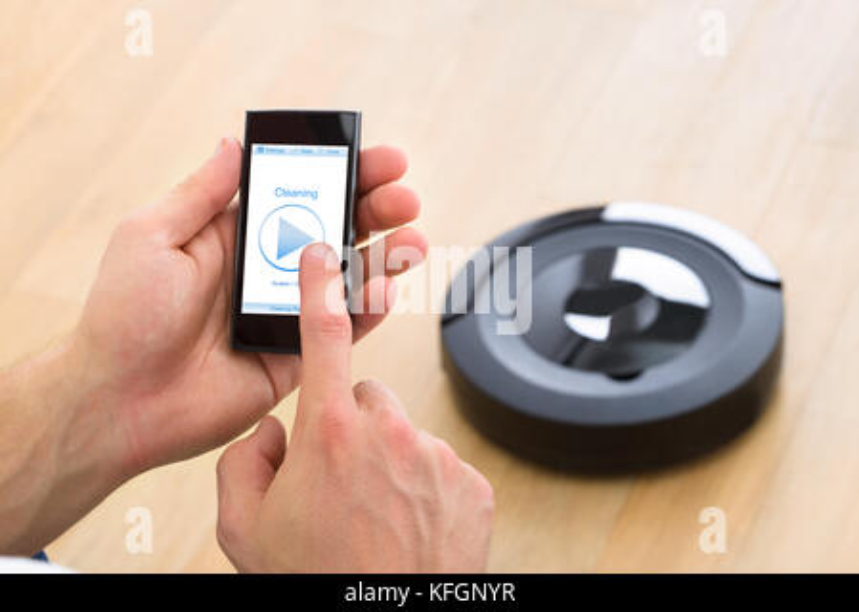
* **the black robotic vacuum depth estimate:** 191 centimetres
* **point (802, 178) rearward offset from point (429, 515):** 71 centimetres
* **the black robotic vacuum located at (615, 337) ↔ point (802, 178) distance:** 36 centimetres
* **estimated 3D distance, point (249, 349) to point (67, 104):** 88 centimetres
